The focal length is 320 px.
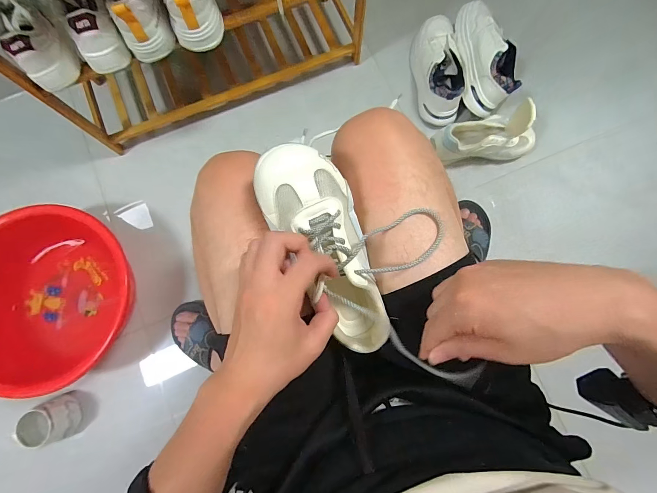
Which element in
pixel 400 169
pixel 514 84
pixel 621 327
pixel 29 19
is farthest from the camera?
pixel 514 84

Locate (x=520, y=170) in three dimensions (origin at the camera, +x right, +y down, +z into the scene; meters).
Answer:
(0.519, -0.206, 0.861)

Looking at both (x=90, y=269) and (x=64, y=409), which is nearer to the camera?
(x=64, y=409)

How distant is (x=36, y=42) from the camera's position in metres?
0.551

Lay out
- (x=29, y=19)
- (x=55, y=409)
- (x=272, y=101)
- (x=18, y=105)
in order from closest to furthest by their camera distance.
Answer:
(x=29, y=19), (x=55, y=409), (x=272, y=101), (x=18, y=105)

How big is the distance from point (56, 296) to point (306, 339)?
805 mm

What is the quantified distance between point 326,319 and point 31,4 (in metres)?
0.742

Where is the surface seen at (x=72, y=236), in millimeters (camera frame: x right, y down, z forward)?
(-660, -25, 824)

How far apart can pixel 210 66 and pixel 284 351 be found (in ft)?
2.776

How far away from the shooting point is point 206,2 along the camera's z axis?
1.825ft

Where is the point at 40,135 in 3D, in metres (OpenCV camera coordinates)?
(-1.099, -0.425, 1.218)

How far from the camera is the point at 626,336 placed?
8.17 inches

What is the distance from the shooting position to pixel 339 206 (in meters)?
0.333

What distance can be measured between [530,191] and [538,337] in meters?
0.777

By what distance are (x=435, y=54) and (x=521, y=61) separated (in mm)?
1117

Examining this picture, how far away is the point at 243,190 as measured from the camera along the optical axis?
36.8 centimetres

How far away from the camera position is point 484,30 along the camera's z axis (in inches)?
30.73

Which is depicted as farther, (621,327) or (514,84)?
(514,84)

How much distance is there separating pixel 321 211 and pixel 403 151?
126 millimetres

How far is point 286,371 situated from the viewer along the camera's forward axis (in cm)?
27.9

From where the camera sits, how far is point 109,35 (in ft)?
1.836

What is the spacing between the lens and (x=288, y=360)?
27.8cm

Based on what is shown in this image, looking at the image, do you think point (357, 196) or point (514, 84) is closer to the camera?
point (357, 196)
